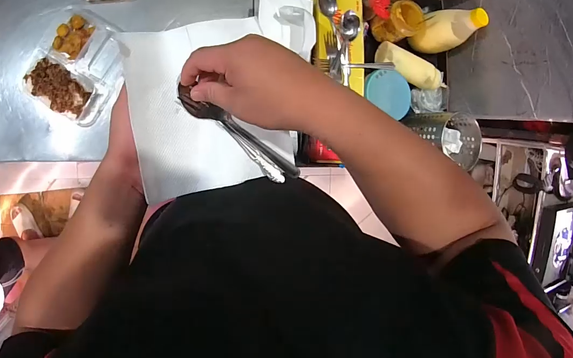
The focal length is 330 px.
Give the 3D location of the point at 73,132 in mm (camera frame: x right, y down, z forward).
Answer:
(-425, -100, 564)

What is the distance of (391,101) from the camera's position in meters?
0.619

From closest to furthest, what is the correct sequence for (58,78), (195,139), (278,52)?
1. (278,52)
2. (195,139)
3. (58,78)

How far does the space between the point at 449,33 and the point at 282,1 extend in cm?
34.2

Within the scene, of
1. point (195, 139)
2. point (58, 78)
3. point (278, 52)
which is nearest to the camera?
point (278, 52)

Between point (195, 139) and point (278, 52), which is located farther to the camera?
point (195, 139)

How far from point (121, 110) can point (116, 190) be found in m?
0.091

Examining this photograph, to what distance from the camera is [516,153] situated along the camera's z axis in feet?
4.531

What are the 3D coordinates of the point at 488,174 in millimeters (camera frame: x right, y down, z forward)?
(1137, -39, 1608)

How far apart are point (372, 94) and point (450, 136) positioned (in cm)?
20.9

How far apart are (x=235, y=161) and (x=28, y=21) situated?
1.791ft

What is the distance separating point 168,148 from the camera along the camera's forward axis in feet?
1.187

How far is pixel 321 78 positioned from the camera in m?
0.302

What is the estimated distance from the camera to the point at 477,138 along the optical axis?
608mm

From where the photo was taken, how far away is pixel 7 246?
0.742m

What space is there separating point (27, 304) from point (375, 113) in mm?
419

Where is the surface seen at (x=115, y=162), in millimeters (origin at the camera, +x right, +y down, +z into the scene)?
(-189, -20, 334)

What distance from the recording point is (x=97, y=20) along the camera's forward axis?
517 mm

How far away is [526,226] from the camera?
144.4 centimetres

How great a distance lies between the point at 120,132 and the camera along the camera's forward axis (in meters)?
0.326

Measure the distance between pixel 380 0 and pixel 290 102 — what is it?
390 millimetres

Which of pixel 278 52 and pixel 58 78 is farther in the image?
pixel 58 78
